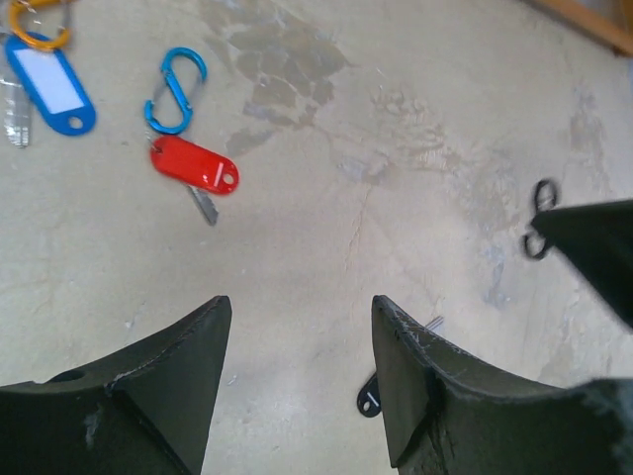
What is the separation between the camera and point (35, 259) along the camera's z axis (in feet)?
0.56

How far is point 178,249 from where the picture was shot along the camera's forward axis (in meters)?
0.20

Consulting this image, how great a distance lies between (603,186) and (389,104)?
331 millimetres

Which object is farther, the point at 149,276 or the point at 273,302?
the point at 273,302

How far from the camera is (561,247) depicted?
215 millimetres

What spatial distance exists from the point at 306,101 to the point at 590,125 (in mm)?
385

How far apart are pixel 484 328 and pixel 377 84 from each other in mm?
213

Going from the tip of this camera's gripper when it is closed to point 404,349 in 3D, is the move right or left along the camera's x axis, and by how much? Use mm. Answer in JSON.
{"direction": "right", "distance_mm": 28}

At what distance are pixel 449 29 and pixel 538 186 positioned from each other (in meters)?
0.17

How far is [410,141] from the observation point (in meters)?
0.29

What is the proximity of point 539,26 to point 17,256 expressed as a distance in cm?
50.2

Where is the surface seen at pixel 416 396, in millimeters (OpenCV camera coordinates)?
(21, 34, 83)

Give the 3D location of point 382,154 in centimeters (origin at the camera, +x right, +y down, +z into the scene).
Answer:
(4.4, -6.2, 27.9)

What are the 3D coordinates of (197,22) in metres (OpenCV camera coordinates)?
(-0.071, -0.124, 0.217)

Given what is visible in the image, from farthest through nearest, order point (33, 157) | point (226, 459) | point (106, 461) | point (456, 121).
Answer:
point (456, 121) → point (226, 459) → point (33, 157) → point (106, 461)

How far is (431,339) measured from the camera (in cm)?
9.8

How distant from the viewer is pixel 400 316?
11.9 cm

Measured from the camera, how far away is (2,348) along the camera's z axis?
16.1cm

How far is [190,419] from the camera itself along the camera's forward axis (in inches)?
3.96

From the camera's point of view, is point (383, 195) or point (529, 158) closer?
point (383, 195)

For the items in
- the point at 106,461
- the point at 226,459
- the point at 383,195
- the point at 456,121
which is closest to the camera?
the point at 106,461

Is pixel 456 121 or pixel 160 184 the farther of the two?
pixel 456 121

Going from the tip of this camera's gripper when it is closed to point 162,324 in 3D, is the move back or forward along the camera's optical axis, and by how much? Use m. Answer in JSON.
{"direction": "forward", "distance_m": 0.046}

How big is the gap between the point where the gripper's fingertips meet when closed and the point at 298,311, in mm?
87

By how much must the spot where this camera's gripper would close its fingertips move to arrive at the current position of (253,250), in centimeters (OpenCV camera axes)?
(-3.1, -1.9, 7.4)

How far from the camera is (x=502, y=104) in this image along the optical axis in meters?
0.36

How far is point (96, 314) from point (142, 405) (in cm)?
12.9
